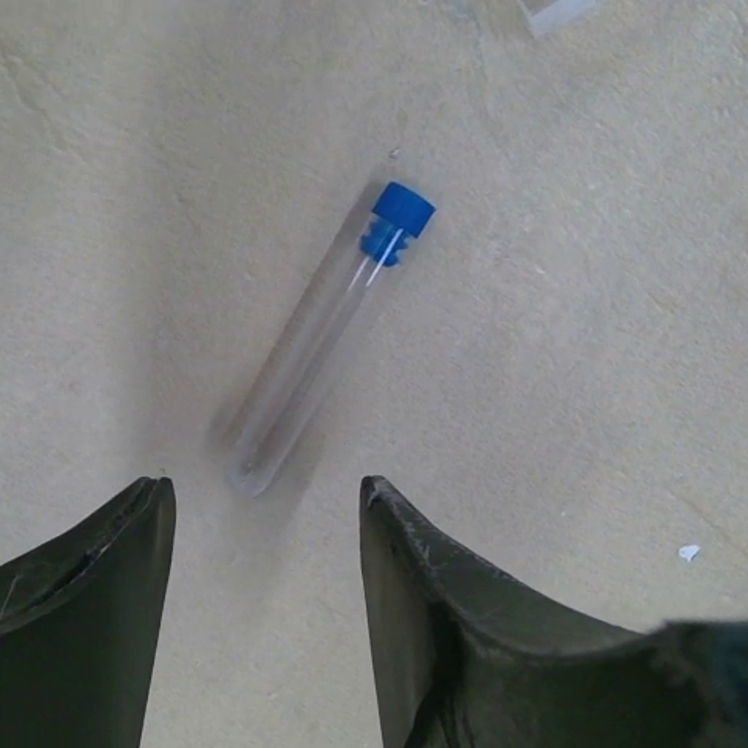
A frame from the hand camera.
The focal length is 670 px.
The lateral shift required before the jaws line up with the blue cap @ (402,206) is 31mm right.
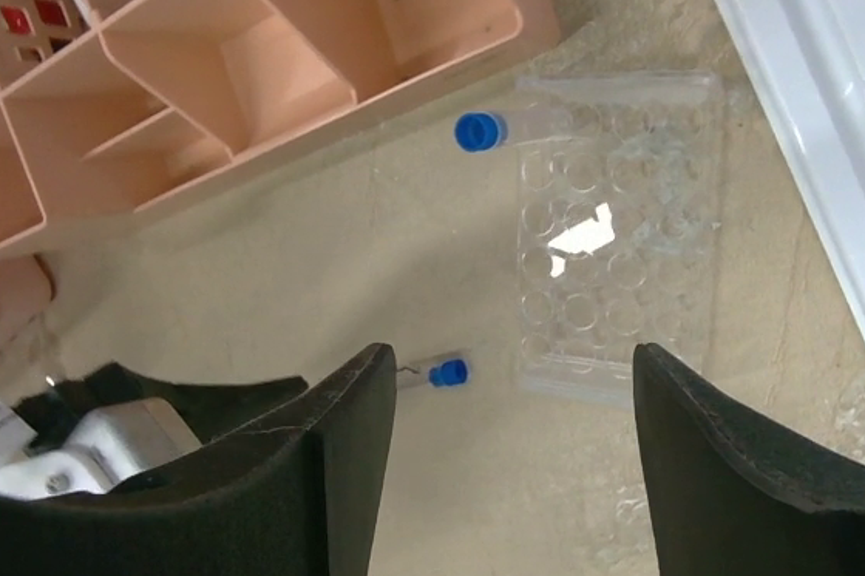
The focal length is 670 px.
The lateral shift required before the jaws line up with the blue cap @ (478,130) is 12mm left.
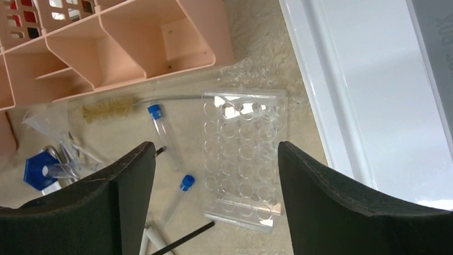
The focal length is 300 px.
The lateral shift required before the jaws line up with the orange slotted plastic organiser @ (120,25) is 91mm left.
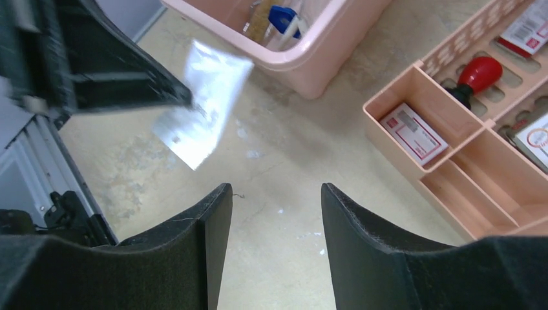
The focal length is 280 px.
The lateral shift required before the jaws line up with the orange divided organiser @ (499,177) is 218mm right.
